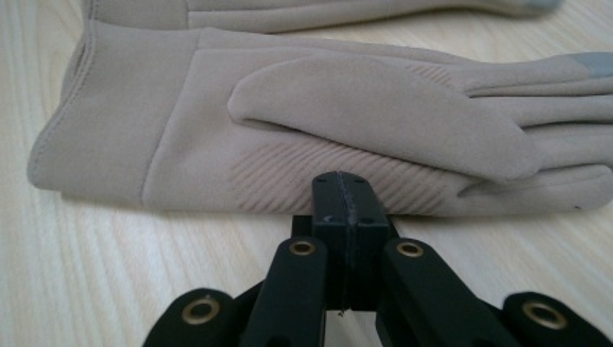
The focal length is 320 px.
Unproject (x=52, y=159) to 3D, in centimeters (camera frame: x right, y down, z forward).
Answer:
(-7.9, -0.4, 9.7)

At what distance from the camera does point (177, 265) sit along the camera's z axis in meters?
0.111

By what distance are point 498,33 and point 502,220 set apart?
103 mm

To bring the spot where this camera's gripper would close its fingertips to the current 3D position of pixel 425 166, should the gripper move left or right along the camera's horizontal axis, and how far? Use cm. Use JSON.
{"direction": "right", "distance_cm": 2.7}

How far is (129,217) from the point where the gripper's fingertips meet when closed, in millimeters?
74

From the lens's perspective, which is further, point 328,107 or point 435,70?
point 435,70

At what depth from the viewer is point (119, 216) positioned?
113 millimetres

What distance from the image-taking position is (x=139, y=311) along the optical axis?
10.5 cm

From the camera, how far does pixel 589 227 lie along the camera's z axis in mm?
114

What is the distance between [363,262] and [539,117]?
85 mm

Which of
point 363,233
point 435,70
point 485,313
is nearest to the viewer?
point 485,313

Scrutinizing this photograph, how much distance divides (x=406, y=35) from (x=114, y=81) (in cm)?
13.3

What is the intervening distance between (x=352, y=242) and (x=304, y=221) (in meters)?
0.019

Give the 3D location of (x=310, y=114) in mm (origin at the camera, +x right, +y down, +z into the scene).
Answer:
(1, -18, 98)

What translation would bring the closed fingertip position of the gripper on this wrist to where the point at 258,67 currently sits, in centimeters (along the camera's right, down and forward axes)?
(-2.8, -5.0, 1.6)

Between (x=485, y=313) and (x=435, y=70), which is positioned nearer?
(x=485, y=313)

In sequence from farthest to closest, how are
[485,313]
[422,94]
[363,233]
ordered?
[422,94] > [363,233] > [485,313]

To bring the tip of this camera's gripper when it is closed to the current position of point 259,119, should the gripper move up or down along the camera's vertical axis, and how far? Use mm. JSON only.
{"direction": "up", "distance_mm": 25}

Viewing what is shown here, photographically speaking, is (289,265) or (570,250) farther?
(570,250)

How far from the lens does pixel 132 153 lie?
100 mm

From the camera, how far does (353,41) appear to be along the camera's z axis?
15.3 cm

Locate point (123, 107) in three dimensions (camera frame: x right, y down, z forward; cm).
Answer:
(-6.7, -2.4, 11.5)

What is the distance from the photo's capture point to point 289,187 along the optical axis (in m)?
0.095

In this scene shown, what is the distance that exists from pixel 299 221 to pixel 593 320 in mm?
103

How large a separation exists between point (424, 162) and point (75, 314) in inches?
4.88

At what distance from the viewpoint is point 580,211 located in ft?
0.333

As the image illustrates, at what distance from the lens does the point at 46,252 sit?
0.114 m
